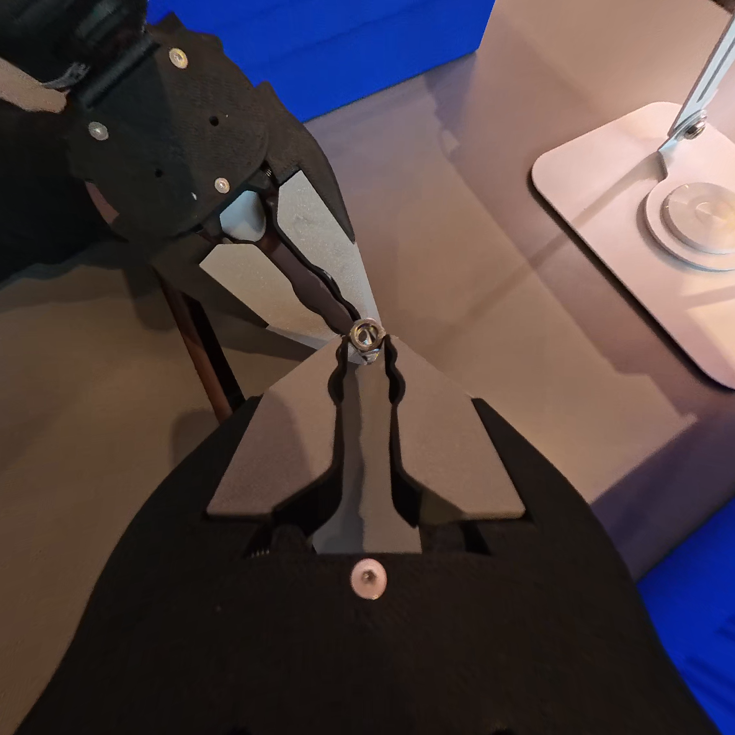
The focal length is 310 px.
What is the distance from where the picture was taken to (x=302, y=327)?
0.536ft

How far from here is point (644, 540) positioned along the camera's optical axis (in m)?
0.18

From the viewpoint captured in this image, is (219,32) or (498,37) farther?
(498,37)

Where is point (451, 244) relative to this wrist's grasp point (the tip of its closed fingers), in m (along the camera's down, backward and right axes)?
(-0.079, -0.084, 0.065)

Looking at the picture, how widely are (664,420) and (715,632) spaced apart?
0.12 meters

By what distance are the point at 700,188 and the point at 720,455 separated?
0.646 ft

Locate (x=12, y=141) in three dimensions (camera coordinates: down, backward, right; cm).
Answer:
(-13.4, -18.3, -21.0)

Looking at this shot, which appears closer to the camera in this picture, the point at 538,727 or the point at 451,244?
the point at 538,727

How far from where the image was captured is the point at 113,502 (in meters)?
0.19

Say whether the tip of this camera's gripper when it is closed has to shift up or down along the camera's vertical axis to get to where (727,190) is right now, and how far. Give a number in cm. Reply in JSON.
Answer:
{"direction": "up", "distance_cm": 11.8}

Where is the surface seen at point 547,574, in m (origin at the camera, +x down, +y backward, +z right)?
(0.036, -0.054, 0.032)

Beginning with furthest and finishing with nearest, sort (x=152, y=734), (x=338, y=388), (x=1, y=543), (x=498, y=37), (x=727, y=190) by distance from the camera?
(x=498, y=37) → (x=727, y=190) → (x=1, y=543) → (x=338, y=388) → (x=152, y=734)

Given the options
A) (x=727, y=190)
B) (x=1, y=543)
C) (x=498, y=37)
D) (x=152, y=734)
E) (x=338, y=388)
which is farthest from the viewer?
(x=498, y=37)

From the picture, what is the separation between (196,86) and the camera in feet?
0.39

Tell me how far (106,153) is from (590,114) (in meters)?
0.36

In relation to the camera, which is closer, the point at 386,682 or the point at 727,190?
the point at 386,682

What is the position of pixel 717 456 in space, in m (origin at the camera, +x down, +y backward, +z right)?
(0.054, -0.188, 0.213)

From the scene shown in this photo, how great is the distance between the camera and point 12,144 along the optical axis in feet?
0.60

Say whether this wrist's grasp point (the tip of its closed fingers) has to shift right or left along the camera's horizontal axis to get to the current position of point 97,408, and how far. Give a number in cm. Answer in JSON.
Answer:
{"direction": "left", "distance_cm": 17.8}

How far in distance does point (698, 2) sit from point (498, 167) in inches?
12.26

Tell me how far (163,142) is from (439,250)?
176 mm

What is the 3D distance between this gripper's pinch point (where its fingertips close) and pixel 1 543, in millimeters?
245

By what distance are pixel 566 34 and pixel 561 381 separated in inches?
14.09

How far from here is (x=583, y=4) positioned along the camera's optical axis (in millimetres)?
316

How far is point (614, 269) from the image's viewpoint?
8.78 inches

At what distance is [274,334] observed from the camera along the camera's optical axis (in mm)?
217

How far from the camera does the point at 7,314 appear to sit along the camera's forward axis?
0.735ft
